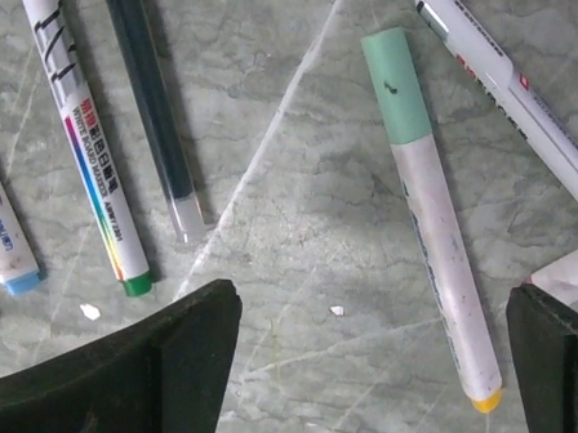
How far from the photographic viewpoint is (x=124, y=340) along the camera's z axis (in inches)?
4.41

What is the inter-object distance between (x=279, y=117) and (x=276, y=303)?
6.5 centimetres

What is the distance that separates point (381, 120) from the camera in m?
0.164

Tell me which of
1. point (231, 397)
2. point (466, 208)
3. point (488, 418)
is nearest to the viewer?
point (466, 208)

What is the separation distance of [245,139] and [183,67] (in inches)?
1.11

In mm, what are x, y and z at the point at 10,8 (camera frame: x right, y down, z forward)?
(-85, -65, 194)

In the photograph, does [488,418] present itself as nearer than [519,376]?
No

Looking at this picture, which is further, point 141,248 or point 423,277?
point 141,248

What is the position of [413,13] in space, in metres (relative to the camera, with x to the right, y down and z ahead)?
(0.034, -0.056, 0.150)

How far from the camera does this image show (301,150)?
0.577ft

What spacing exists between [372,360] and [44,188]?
13.0 cm

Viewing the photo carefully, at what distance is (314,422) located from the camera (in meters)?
0.211

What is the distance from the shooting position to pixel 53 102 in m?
0.202

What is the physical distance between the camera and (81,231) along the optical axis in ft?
0.709

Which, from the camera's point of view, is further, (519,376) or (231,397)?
(231,397)

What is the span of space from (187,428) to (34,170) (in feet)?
0.429

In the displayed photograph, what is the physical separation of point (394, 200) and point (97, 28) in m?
0.106

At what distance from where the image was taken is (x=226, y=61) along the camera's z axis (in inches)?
6.87

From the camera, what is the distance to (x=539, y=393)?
0.355 ft

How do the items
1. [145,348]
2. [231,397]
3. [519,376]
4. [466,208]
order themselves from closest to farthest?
[145,348]
[519,376]
[466,208]
[231,397]

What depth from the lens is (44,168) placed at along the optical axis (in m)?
0.212

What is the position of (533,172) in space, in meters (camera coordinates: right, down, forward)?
(0.071, -0.013, 0.152)

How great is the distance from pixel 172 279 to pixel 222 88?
7.2cm
